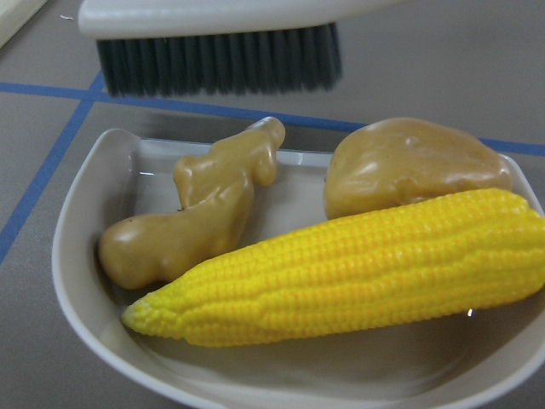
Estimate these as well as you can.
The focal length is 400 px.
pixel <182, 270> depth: 19 cm.
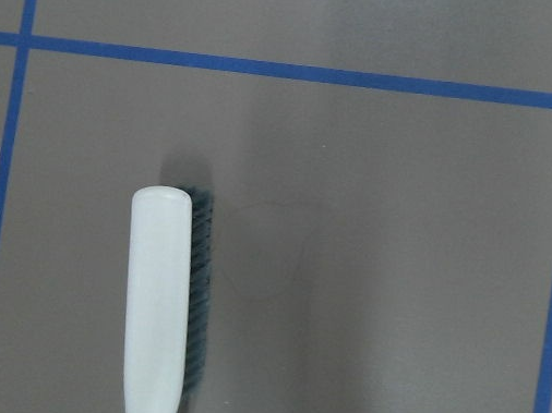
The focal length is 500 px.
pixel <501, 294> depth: 32 cm.
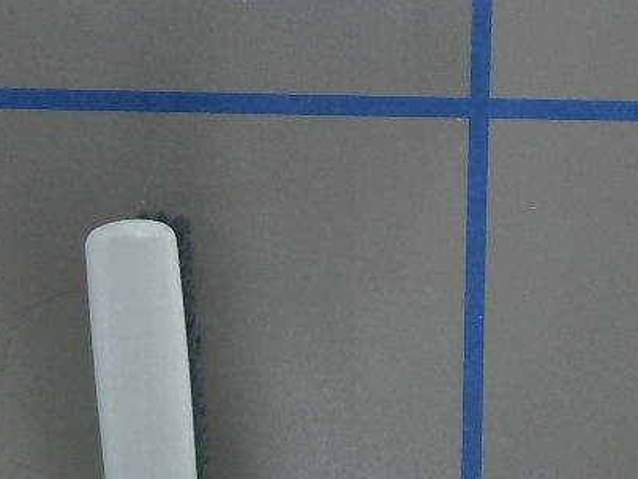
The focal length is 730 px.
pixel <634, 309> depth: 37 cm.
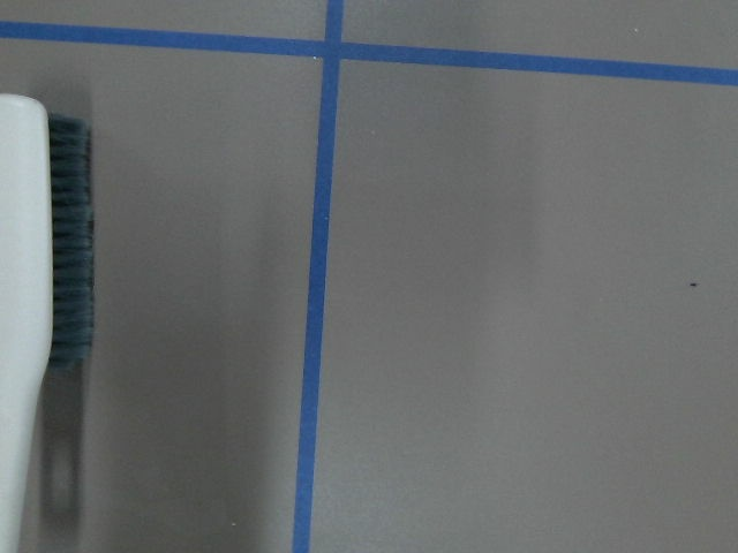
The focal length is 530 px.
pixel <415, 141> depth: 33 cm.
